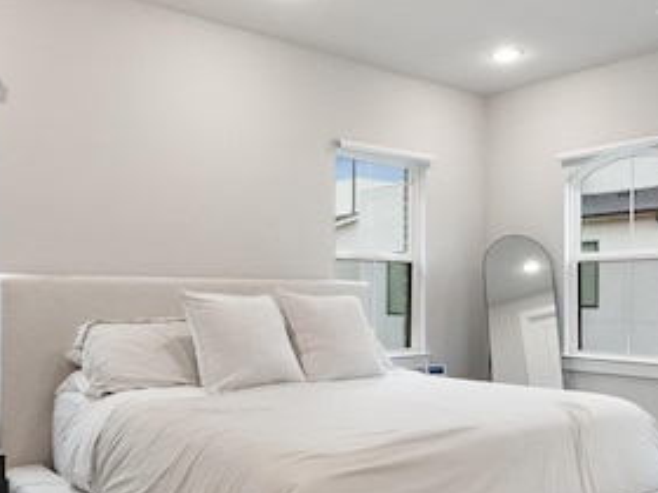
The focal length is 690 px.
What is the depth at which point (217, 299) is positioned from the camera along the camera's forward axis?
3.33 m

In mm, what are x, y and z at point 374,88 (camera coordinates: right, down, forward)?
(321, -1110, 5016)

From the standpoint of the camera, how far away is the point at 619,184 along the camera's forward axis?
497 centimetres

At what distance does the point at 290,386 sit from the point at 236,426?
94cm

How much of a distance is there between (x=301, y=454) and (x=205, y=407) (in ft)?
2.54

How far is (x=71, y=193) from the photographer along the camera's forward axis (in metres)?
3.59

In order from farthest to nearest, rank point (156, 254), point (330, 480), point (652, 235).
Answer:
1. point (652, 235)
2. point (156, 254)
3. point (330, 480)

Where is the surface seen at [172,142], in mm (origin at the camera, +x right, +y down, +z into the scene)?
(-894, -586, 3995)

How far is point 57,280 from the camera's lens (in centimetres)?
336

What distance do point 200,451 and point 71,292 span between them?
1.60 m

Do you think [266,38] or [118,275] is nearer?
[118,275]

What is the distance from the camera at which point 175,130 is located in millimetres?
4010

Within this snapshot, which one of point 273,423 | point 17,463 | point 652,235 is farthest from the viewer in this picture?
point 652,235

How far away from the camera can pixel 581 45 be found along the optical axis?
4.63m

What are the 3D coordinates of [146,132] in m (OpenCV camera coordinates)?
(-1.01, -0.62, 3.89)

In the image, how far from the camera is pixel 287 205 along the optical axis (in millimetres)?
4492

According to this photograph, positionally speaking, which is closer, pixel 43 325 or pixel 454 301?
pixel 43 325

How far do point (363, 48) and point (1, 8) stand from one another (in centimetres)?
220

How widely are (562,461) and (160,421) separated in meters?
1.39

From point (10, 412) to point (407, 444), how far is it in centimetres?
210

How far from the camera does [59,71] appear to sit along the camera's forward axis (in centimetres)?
361

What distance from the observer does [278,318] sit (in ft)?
11.4
